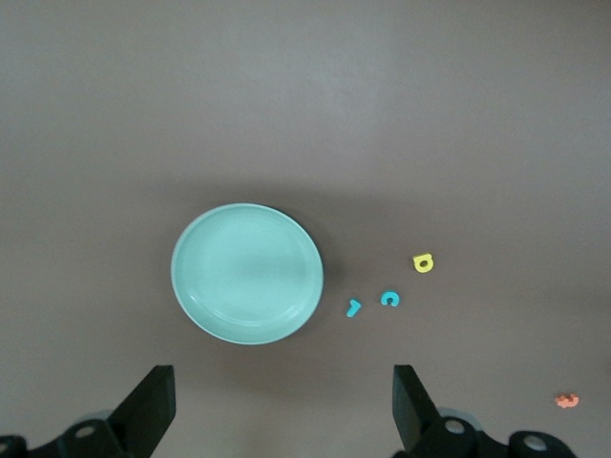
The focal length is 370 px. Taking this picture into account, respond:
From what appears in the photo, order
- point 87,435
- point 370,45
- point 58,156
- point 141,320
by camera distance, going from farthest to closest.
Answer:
point 141,320, point 58,156, point 370,45, point 87,435

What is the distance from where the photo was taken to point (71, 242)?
19.60 inches

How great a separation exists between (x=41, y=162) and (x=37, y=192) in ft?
0.131

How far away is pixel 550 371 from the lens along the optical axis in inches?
21.88

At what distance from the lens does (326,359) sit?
548 millimetres

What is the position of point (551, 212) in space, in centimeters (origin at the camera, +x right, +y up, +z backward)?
(32.5, 2.8, -49.1)

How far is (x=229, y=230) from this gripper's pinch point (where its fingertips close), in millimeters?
347

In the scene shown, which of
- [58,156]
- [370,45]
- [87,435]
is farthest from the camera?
[58,156]

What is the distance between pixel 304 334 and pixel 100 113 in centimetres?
39.6

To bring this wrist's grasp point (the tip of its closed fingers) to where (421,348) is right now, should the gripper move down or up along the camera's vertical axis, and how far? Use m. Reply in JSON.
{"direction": "down", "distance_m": 0.108}

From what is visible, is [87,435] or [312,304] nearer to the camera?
[87,435]

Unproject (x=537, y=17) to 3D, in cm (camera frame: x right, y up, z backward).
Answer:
(26.6, 25.1, -42.7)

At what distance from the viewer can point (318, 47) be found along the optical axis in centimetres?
43.5

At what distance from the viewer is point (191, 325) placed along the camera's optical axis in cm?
53.2

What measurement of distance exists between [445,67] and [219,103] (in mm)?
277

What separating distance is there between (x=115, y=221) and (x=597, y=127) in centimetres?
63.2

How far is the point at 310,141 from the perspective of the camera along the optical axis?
464mm

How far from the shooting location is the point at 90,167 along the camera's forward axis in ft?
1.546

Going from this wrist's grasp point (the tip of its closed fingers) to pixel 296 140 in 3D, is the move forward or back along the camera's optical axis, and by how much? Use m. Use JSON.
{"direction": "forward", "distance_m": 0.300}

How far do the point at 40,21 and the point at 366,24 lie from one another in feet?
1.239

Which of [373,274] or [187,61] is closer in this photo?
[187,61]

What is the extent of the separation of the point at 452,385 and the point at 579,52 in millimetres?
477

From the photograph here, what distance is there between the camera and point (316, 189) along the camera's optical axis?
1.578ft

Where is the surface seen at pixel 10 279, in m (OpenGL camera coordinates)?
(-0.416, -0.064, -0.511)

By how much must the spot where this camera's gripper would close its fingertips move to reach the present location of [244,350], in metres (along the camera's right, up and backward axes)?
(-0.083, -0.111, -0.380)

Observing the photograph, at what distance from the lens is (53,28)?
0.428 metres
